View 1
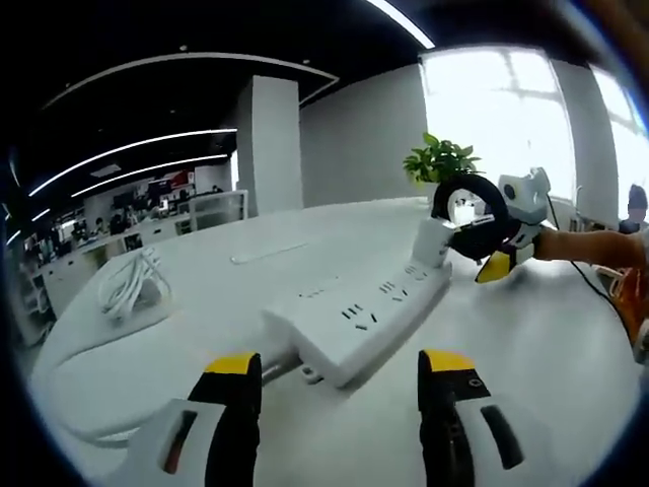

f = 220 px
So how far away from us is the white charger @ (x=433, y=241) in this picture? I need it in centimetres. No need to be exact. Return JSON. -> {"estimate_cm": 22}
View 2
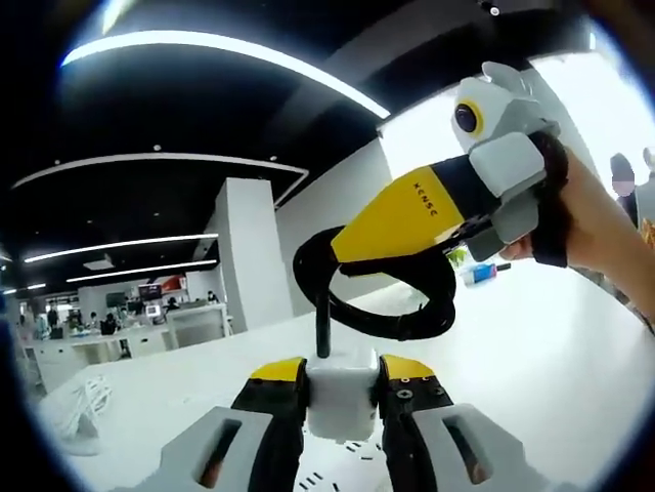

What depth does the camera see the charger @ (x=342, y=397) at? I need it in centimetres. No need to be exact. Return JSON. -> {"estimate_cm": 9}
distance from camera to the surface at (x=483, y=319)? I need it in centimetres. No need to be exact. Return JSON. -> {"estimate_cm": 36}
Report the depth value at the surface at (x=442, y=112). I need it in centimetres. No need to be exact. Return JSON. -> {"estimate_cm": 185}
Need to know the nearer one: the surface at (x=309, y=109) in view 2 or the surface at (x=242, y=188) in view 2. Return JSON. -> {"estimate": "surface at (x=309, y=109) in view 2"}
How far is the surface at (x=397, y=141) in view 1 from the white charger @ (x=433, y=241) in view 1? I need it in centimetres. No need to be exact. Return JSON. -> {"estimate_cm": 256}
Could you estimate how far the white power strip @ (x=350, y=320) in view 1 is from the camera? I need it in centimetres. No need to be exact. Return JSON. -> {"estimate_cm": 14}
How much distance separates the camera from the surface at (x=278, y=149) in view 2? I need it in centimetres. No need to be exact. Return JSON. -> {"estimate_cm": 258}
